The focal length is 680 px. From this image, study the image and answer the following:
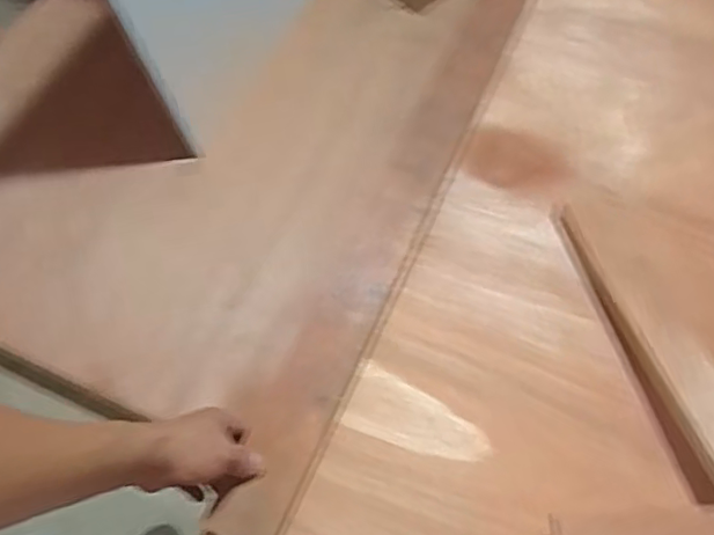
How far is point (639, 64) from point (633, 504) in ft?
1.911

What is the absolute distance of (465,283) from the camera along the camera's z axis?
2.472ft

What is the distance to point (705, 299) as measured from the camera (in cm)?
71.9

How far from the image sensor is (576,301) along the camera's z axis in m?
0.736

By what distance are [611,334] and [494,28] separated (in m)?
0.448

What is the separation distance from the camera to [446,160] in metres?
0.812

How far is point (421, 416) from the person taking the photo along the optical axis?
0.686m

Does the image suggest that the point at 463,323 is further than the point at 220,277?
No

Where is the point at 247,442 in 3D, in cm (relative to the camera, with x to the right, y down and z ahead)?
(-10.7, 17.1, 66.8)

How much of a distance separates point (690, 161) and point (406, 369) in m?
0.451

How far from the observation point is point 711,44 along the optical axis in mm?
896

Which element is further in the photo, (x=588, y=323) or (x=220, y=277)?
(x=220, y=277)

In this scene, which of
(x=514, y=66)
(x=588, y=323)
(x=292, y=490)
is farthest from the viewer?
(x=514, y=66)

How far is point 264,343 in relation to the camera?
55.14 inches

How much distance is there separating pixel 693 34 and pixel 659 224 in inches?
12.63

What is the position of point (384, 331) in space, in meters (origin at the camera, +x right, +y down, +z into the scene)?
(0.030, 0.068, 0.721)

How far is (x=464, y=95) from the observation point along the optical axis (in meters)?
0.860

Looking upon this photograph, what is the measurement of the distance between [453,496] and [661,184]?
453mm

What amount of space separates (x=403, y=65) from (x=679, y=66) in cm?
97.2

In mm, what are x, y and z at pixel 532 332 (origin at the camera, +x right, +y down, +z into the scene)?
(190, 70, 724)

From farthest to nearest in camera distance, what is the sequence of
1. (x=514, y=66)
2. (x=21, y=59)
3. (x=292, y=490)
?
(x=21, y=59) > (x=514, y=66) > (x=292, y=490)

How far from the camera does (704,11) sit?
91.8cm

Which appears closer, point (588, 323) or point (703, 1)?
point (588, 323)
